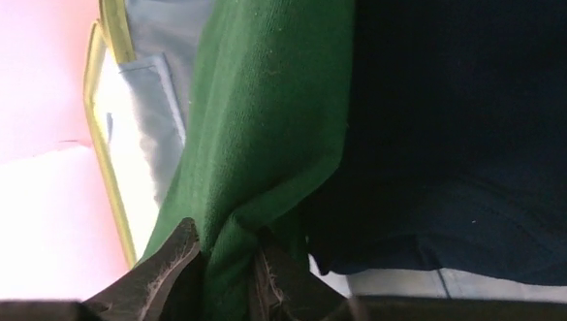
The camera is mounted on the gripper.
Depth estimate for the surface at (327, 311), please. Depth: 0.070 m.
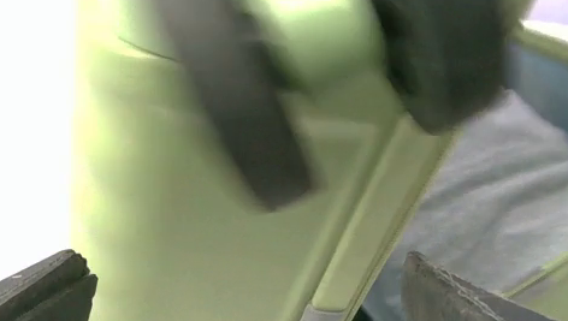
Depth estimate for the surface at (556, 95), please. Depth: 0.500 m.
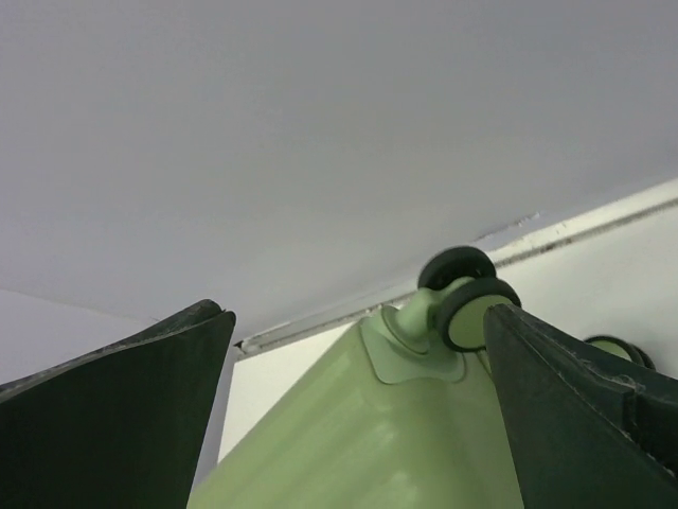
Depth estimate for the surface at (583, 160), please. Depth: 0.419 m.
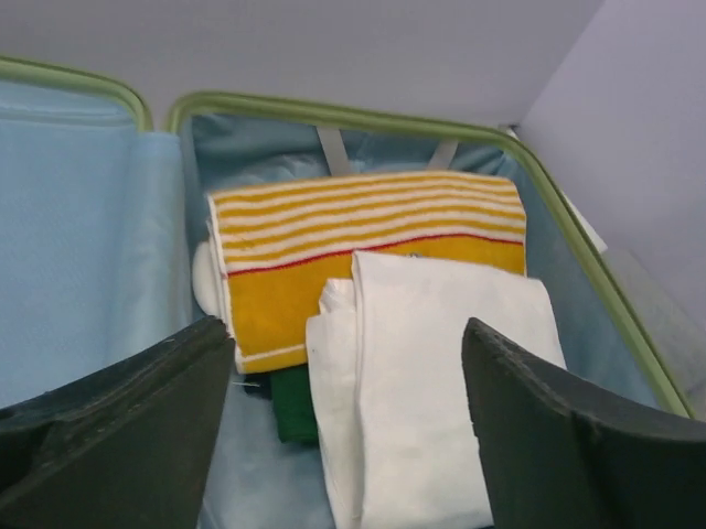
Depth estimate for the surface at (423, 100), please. Depth: 0.737 m.
